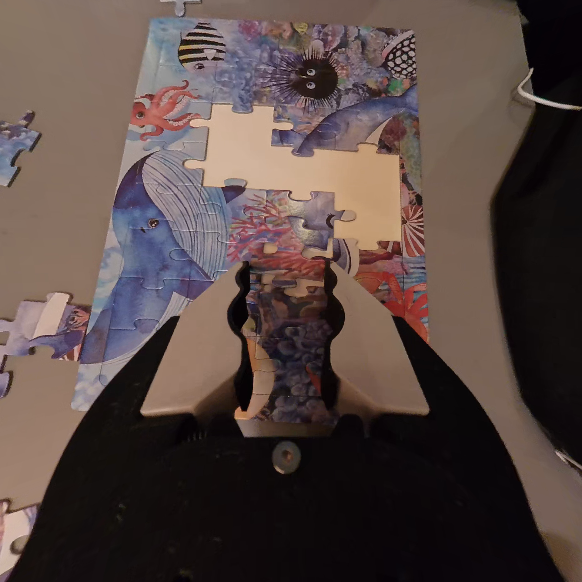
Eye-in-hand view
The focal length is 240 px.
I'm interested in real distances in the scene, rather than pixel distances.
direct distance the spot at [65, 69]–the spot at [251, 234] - 20.4 centimetres
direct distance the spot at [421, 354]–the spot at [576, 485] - 16.1 centimetres
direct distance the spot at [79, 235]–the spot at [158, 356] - 14.8 centimetres
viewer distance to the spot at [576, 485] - 13.8 centimetres
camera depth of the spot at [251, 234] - 16.7 centimetres
